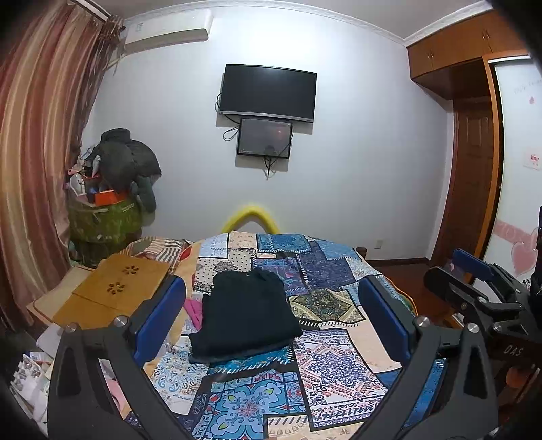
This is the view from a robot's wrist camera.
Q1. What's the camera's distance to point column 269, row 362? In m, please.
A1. 0.352 meters

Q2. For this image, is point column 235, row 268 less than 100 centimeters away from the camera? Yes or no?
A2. Yes

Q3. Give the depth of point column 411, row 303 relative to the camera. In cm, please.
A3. 57.0 centimeters

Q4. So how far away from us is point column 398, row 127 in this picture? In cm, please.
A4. 157.1 centimeters

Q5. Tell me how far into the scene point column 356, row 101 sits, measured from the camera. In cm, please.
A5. 147.8 centimeters

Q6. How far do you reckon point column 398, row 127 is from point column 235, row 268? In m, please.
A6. 1.874 meters

